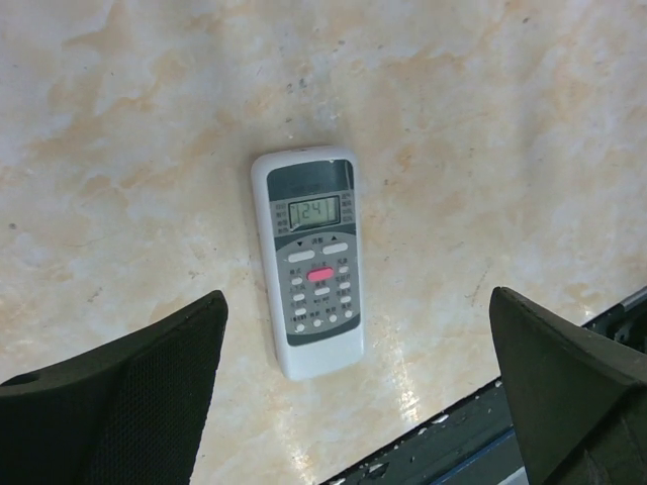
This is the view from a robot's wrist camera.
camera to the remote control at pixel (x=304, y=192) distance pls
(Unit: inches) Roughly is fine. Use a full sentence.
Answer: Along the camera's viewing axis, the remote control at pixel (x=304, y=192) is 9 inches out.
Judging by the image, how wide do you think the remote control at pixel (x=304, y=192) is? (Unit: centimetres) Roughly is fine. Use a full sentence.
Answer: The width across the remote control at pixel (x=304, y=192) works out to 5 centimetres.
